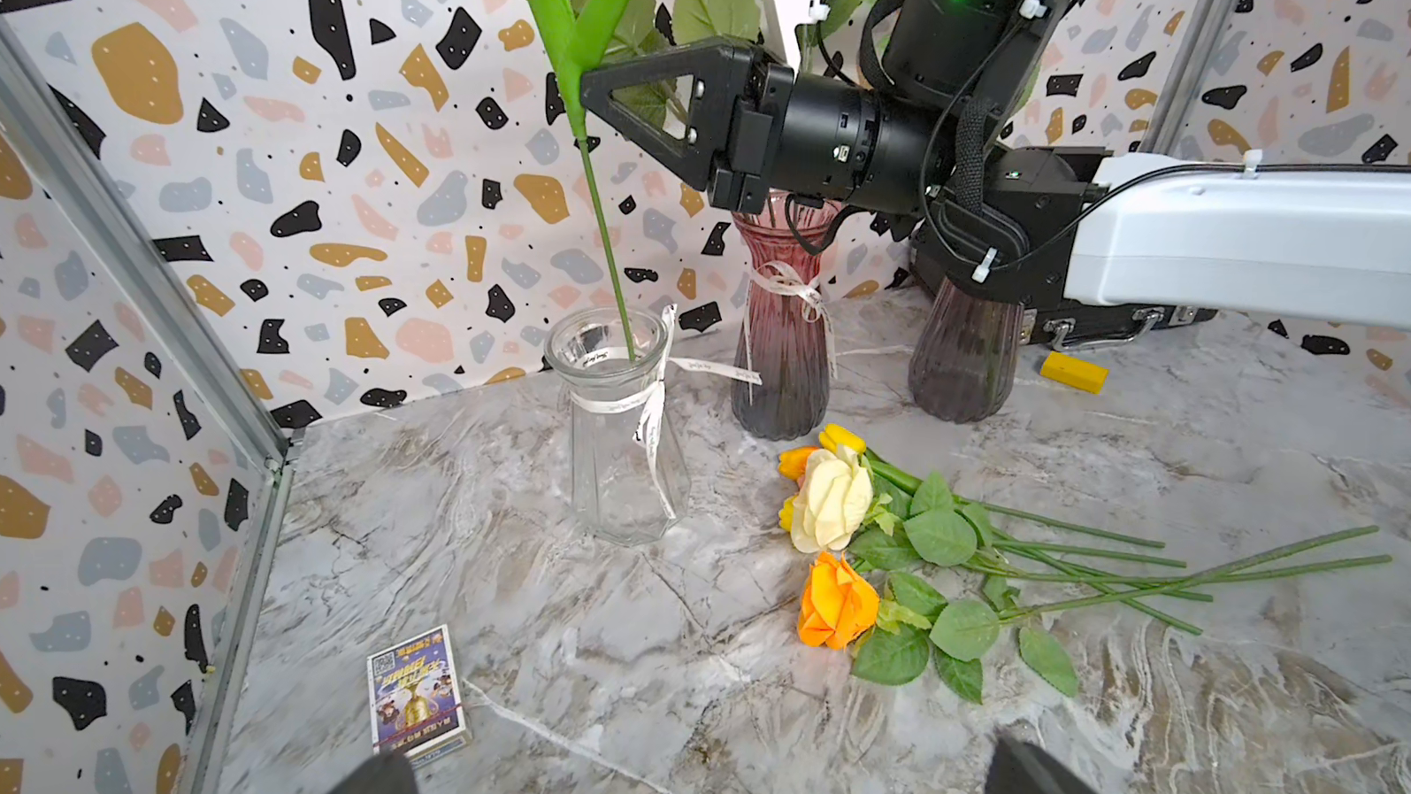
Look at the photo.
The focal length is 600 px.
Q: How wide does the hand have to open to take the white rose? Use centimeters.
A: 5.6 centimetres
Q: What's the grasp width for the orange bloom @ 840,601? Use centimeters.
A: 5.4 centimetres
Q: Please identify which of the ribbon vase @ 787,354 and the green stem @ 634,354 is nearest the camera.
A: The green stem
